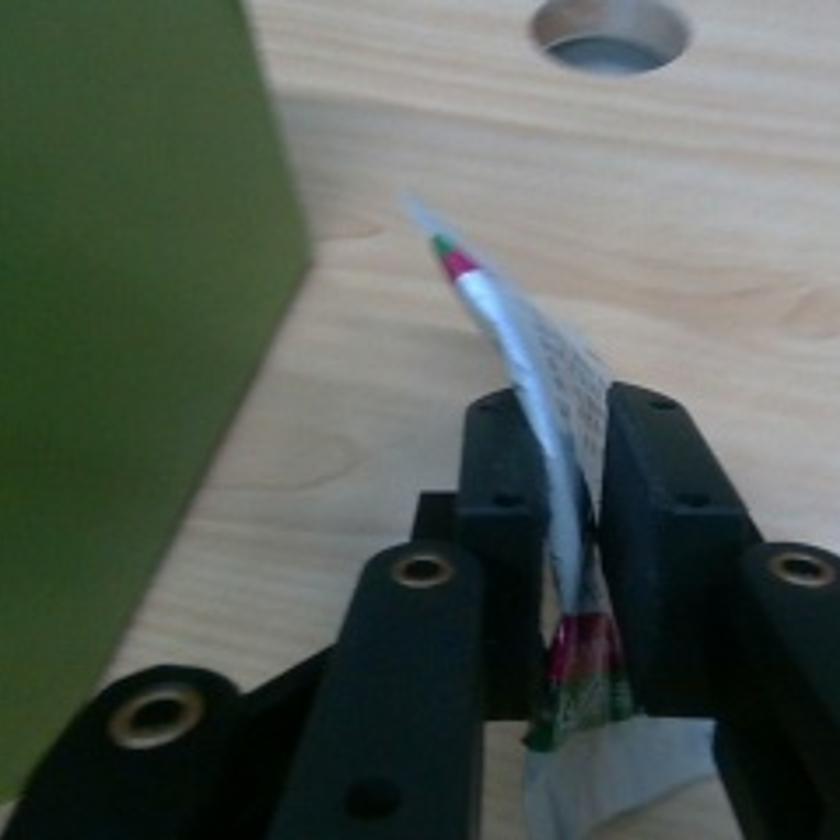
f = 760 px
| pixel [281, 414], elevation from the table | 0.0 cm |
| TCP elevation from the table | 3.6 cm |
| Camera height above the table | 13.3 cm |
